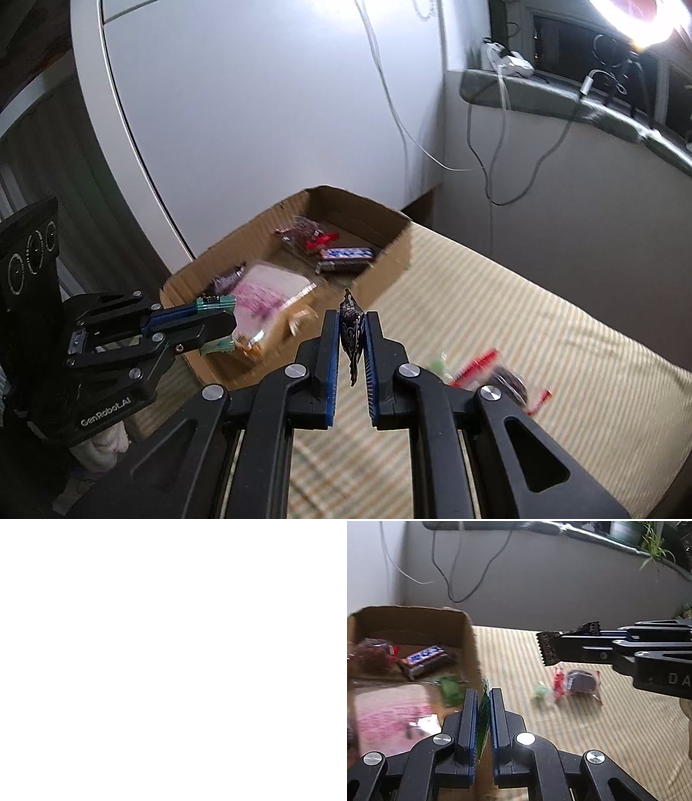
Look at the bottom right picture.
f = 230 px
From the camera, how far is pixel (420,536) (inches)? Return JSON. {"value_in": 21.4}
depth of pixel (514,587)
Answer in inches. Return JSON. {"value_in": 27.8}
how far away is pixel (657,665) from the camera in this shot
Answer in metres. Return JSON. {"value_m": 0.097}
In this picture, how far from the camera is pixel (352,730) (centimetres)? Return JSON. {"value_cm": 14.9}
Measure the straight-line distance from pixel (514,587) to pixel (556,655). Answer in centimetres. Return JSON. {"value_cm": 58.3}
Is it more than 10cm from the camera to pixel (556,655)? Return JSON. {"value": true}
